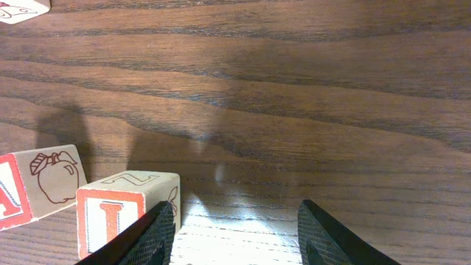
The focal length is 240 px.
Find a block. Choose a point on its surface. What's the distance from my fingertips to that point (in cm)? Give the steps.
Where the fingertips would meet: pixel (232, 219), depth: about 9.5 cm
Block: pixel (41, 172), depth: about 10.3 cm
Ahead = object depth - fingertip depth = 10.3 - 9.5 = 0.8 cm
Right of the fingertips: about -8.3 cm
Down from the fingertips: about -1.7 cm
Straight-line distance = sqrt(ahead^2 + right^2 + down^2) = sqrt(0.8^2 + (-8.3)^2 + (-1.7)^2) = 8.5 cm
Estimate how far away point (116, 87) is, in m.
0.12
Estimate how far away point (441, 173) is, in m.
0.09
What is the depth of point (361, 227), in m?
0.10
